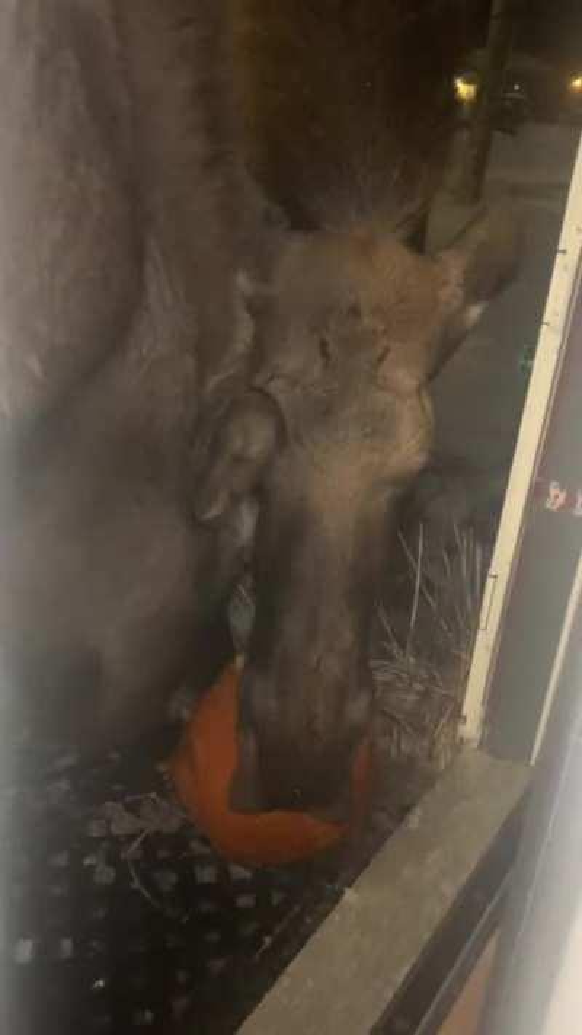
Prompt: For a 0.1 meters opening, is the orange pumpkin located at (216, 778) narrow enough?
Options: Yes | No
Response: No

